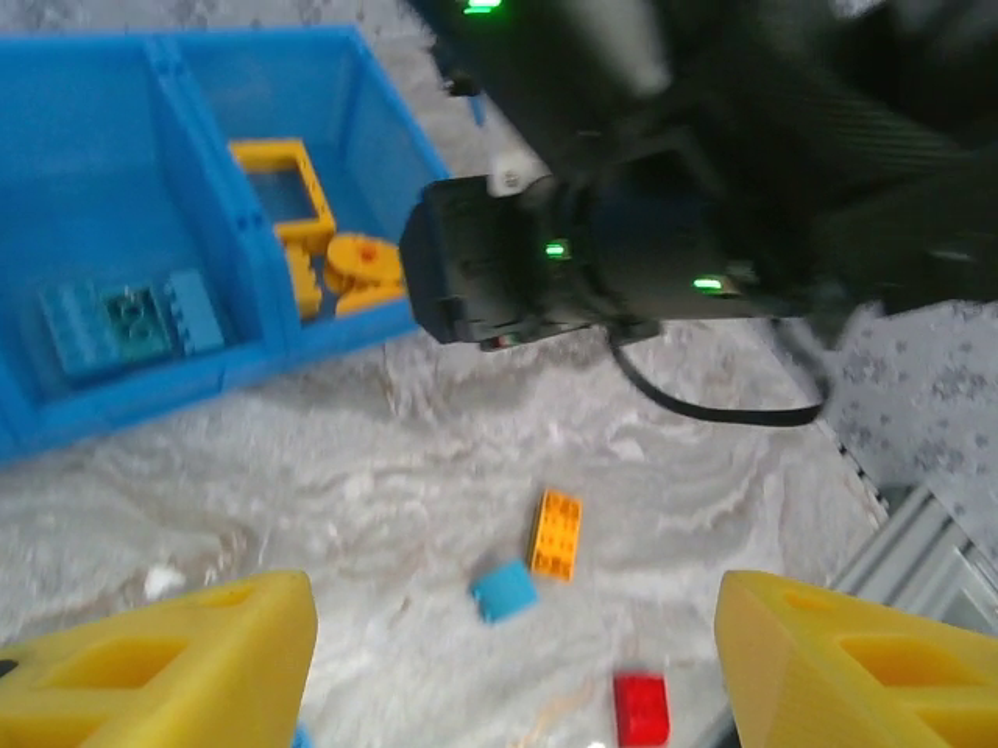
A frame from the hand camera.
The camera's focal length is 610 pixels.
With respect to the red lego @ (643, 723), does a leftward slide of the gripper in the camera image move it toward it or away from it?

Away from it

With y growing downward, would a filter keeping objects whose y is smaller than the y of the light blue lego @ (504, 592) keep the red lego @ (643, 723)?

No

